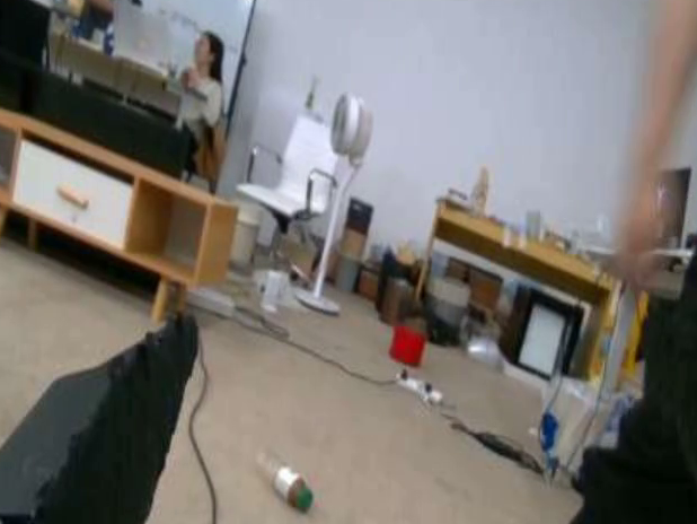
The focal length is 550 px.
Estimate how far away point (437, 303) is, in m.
3.97
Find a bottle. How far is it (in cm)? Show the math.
Location: (293, 489)
Opposite edges: (257, 457), (312, 505)
Apparent size = √((312 - 257)² + (505 - 457)²) = 73 px
Physical size ≈ 17.2 cm
Distance from the camera = focal length · physical size / apparent size = 550 · 17.2 / 73 = 129.6 cm
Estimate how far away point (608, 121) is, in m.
4.58
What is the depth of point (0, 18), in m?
2.44
